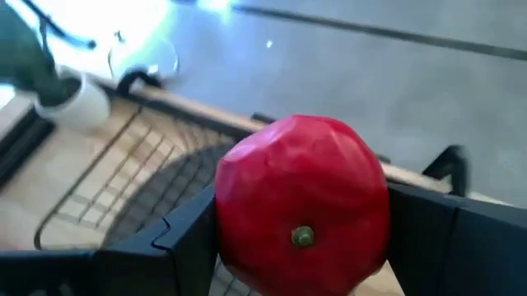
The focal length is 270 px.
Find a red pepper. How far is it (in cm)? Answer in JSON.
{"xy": [302, 210], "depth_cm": 7.9}
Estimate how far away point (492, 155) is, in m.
1.22
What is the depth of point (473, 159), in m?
1.23
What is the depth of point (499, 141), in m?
1.25
